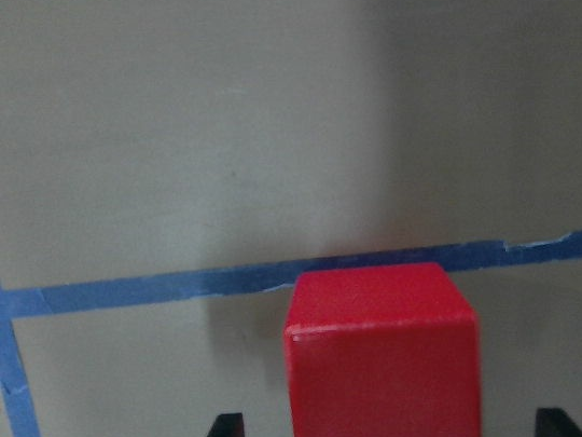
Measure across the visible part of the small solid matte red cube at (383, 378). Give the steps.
Physical size ≈ 4.9 cm
Endpoints: (288, 385), (480, 371)
Size in the image = sqrt((480 - 288)^2 + (385 - 371)^2) = 193 px
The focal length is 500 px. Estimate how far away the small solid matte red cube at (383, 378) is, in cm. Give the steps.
Depth = focal length * physical size / size in the image = 500 * 4.9 / 193 = 12.7 cm
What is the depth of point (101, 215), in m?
0.165
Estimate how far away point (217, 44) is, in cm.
15.4
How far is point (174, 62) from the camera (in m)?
0.155
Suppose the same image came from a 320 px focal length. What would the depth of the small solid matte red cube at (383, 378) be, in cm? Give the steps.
Depth = focal length * physical size / size in the image = 320 * 4.9 / 193 = 8.1 cm
